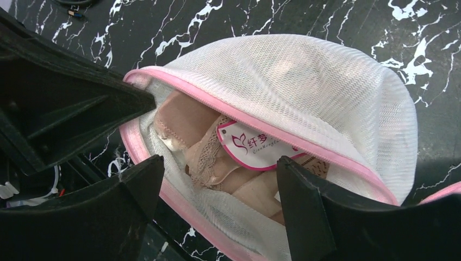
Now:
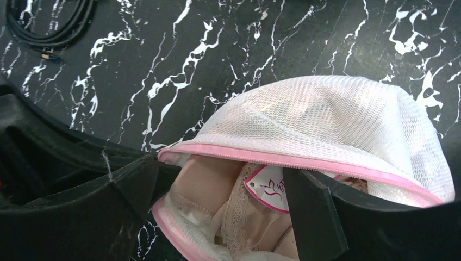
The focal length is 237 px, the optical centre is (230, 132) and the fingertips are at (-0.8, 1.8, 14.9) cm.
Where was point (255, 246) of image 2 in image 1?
[216, 184]
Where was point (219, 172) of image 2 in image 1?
[196, 110]
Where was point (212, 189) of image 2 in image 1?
[190, 125]
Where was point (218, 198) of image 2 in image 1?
[195, 134]
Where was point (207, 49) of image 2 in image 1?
[212, 10]
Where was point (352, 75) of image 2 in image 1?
[345, 41]
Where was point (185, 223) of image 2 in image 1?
[162, 146]
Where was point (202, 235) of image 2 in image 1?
[174, 161]
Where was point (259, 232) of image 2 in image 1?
[222, 174]
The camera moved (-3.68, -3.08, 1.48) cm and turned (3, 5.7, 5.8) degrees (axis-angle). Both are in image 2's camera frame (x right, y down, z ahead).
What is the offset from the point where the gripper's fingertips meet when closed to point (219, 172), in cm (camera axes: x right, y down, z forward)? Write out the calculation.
In image 1: (196, 110)
Lens distortion: small
Corrected for the turn = (196, 110) rotated by (-3, -5.7, -5.8) degrees = (170, 127)
Parallax in x = 170 - 219 = -49 px
Pixels from centre = 170 - 230 = -60 px
Depth = (focal length * move right - pixels from centre * move ahead) / parallax = (237 * (-3.68) - (-60) * 1.48) / (-49) = (-872.16 - (-88.8)) / (-49) = -783.36 / (-49) = 16.0 cm
Right of the camera = (x - centre x) * depth / focal length = (219 - 230) * 16.0 / 237 = -0.7 cm
Down from the camera = (y - centre y) * depth / focal length = (172 - 132) * 16.0 / 237 = 2.7 cm
Offset = (right, down, depth) - fingertips = (-0.7, 2.7, 16.0) - (-0.8, 1.8, 14.9) = (0.1, 0.9, 1.1) cm
Between the fingers? maybe
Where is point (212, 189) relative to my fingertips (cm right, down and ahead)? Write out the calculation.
In image 1: (190, 125)
Lens distortion: small
Corrected for the turn = (190, 125) rotated by (-3, -5.7, -5.8) degrees = (165, 143)
Parallax in x = 165 - 212 = -47 px
Pixels from centre = 165 - 230 = -65 px
Depth = (focal length * move right - pixels from centre * move ahead) / parallax = (237 * (-3.68) - (-65) * 1.48) / (-47) = (-872.16 - (-96.2)) / (-47) = -775.96 / (-47) = 16.5 cm
Right of the camera = (x - centre x) * depth / focal length = (212 - 230) * 16.5 / 237 = -1.3 cm
Down from the camera = (y - centre y) * depth / focal length = (189 - 132) * 16.5 / 237 = 4.0 cm
Offset = (right, down, depth) - fingertips = (-1.3, 4.0, 16.5) - (-0.8, 1.8, 14.9) = (-0.5, 2.2, 1.6) cm
Between the fingers? no
